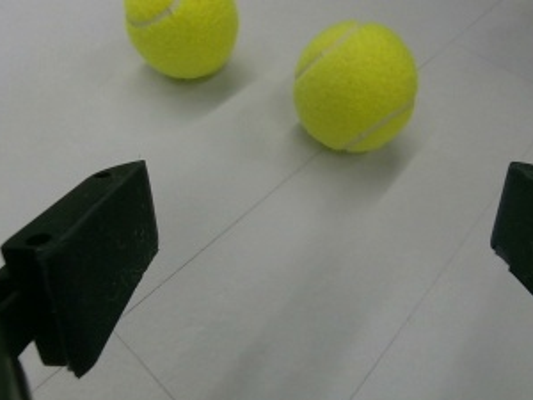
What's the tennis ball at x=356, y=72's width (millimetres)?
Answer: 59 millimeters
